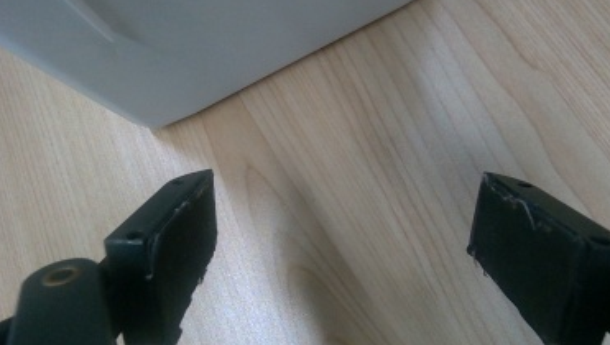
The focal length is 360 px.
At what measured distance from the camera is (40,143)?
169 mm

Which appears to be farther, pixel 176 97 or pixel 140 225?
pixel 176 97

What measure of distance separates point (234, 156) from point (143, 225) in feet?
0.297

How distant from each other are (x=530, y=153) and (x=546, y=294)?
9.1 centimetres

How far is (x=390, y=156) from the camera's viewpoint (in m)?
0.149

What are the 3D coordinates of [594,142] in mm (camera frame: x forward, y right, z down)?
(142, 117, -12)

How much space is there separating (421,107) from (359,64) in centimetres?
3.4

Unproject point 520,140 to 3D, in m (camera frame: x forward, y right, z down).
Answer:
(0.145, 0.088, -0.013)

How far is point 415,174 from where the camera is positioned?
14.7cm

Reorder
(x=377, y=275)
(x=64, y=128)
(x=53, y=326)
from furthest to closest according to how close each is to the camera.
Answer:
(x=64, y=128) → (x=377, y=275) → (x=53, y=326)

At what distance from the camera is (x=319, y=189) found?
14.9cm

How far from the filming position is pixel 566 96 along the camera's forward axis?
147 millimetres

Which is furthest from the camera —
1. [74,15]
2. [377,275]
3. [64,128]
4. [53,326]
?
[64,128]

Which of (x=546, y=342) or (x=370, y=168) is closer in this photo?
(x=546, y=342)

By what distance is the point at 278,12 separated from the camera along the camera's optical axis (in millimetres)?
124

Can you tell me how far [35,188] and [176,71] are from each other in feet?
0.320

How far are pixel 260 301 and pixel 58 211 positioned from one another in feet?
0.331

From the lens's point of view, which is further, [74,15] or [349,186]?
[349,186]

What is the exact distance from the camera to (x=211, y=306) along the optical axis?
0.469ft

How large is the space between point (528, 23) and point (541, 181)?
71mm

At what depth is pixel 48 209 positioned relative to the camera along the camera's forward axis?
6.34 inches

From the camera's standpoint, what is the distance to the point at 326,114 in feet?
0.514

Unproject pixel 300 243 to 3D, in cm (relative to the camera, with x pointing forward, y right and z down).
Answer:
(14.5, -0.2, 2.9)
